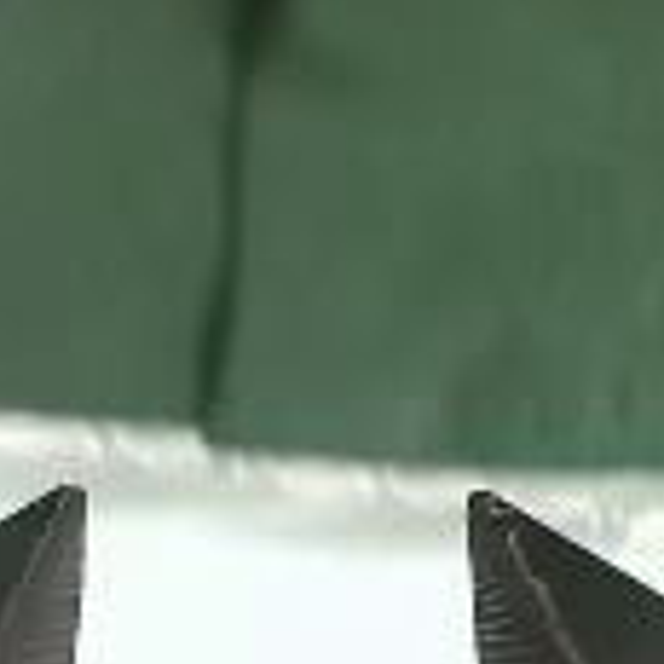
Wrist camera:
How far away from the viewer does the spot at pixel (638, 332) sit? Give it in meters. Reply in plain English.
The distance from the camera to the spot at pixel (638, 332) is 0.355 meters.
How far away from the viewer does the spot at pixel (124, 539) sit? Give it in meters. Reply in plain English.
The distance from the camera to the spot at pixel (124, 539) is 0.303 meters.
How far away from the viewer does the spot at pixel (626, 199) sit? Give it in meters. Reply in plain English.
The distance from the camera to the spot at pixel (626, 199) is 0.345 meters.
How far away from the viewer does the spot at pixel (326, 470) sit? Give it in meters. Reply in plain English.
The distance from the camera to the spot at pixel (326, 470) is 0.322 meters.
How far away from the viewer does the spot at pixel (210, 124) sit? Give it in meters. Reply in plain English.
The distance from the camera to the spot at pixel (210, 124) is 0.294 meters.
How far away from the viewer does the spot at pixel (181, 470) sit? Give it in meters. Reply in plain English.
The distance from the camera to the spot at pixel (181, 470) is 0.306 meters.
